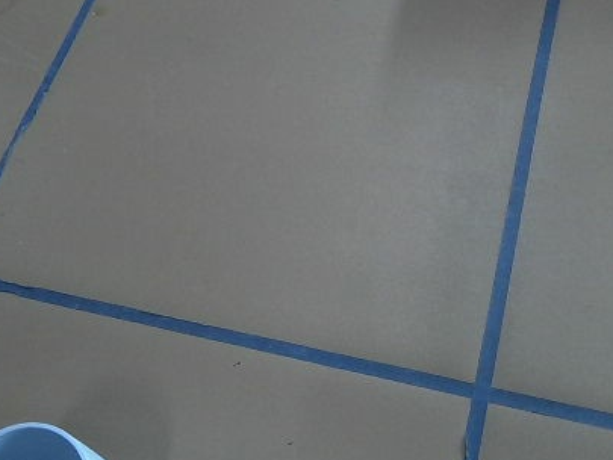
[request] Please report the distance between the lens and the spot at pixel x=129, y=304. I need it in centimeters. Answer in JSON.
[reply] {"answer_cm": 49.5}
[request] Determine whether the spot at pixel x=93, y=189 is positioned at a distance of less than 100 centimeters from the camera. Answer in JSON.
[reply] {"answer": true}
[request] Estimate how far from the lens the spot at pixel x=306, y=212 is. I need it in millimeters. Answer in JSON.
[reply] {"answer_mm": 513}
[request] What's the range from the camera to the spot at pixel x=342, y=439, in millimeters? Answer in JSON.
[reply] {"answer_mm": 432}
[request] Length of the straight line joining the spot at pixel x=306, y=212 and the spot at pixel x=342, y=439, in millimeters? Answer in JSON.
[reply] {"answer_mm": 167}
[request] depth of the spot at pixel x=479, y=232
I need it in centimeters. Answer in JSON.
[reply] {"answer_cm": 48.9}
